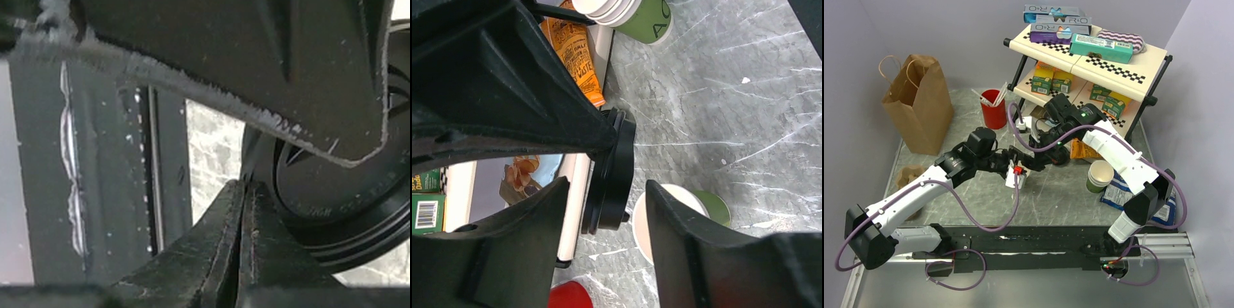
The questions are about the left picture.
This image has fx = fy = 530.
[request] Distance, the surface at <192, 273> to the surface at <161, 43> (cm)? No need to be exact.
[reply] From the surface at <192, 273> to the surface at <161, 43> it is 4 cm.
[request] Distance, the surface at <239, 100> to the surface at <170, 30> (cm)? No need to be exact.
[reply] From the surface at <239, 100> to the surface at <170, 30> it is 2 cm.
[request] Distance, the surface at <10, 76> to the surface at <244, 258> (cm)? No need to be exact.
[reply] From the surface at <10, 76> to the surface at <244, 258> it is 41 cm.
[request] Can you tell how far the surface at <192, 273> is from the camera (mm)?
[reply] The estimated depth of the surface at <192, 273> from the camera is 86 mm.
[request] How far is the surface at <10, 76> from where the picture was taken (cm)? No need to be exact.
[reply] The camera is separated from the surface at <10, 76> by 46 cm.
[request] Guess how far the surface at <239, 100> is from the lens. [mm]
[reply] Seen from the camera, the surface at <239, 100> lies at a depth of 91 mm.
